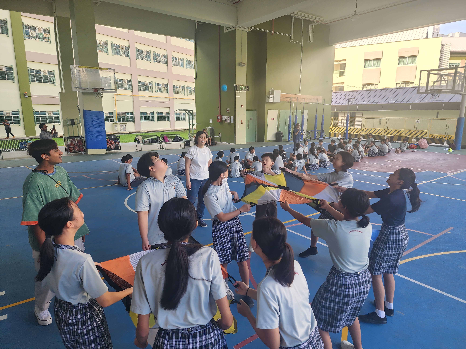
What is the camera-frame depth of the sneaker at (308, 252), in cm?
431.3
